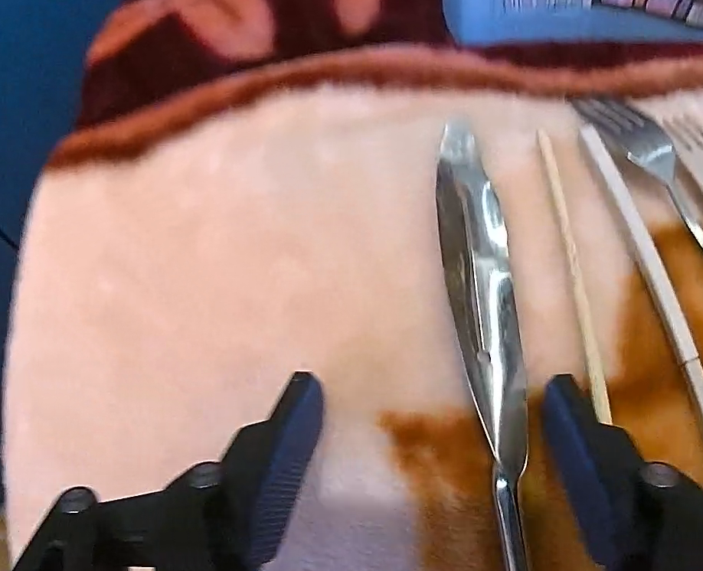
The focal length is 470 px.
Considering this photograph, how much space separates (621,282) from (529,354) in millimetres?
38

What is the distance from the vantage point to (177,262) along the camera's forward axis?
0.156 metres

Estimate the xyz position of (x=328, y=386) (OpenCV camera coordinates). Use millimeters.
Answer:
(-7, 28, 131)

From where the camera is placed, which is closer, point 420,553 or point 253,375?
point 420,553

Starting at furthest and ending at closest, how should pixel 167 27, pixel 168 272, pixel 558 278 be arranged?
pixel 167 27 > pixel 168 272 > pixel 558 278

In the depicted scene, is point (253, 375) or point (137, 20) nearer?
point (253, 375)

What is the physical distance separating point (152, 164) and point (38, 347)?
3.38 inches

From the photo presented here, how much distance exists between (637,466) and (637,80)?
0.540ft

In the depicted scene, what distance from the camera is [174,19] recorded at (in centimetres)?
22.7

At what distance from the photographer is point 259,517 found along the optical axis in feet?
0.255

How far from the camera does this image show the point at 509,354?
4.72 inches

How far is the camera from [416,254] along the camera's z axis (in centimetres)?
14.2

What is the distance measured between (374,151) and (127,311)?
10.3cm

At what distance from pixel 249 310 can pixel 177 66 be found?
0.480ft

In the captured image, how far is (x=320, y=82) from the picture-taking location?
18.1 centimetres

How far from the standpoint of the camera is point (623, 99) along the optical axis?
6.14 inches

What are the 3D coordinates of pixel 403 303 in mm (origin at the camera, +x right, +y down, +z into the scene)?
(15, 5, 137)

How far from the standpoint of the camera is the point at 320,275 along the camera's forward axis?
145 millimetres

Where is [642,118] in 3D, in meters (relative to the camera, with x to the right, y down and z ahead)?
(0.106, -0.062, 0.142)

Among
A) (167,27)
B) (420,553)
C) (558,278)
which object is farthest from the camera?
(167,27)

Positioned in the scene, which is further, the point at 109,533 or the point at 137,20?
the point at 137,20

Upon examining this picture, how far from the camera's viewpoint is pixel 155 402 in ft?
0.451

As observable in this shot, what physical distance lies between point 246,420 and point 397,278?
0.061 metres
